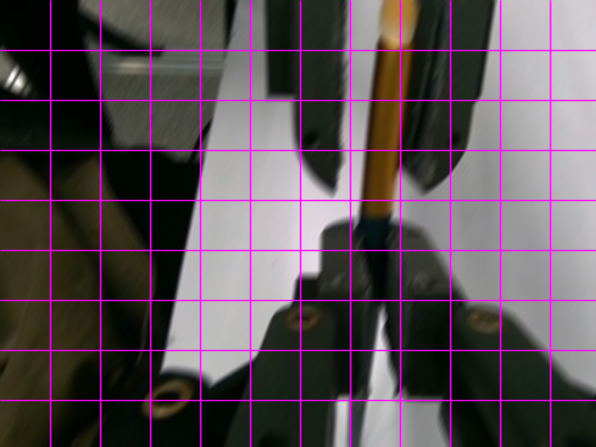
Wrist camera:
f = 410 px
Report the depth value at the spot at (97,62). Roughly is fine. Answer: around 1145 mm
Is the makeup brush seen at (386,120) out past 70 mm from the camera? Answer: yep
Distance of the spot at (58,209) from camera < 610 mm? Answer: yep
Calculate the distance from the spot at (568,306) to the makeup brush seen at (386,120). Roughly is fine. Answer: around 151 mm
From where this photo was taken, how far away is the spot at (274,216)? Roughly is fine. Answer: around 206 mm
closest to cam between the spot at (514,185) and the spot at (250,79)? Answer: the spot at (514,185)
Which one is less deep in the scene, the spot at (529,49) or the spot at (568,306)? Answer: the spot at (568,306)
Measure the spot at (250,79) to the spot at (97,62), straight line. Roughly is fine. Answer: around 1090 mm
